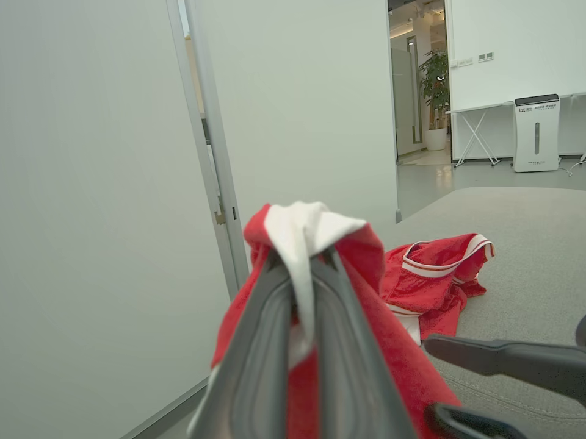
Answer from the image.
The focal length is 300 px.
How far from the camera would you say the white appliance is (mm)? No need to be exact. Leave out the unit. Not visible? Then just say "not visible".
2441

distance from camera to the point at column 431, row 393 (mm)? No need to be exact. Leave out the unit.
106

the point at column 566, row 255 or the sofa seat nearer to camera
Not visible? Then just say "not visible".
not visible

I want to know how far the point at column 80, row 271 is from the camera. Use mm. No need to be exact. Leave out the unit.
576

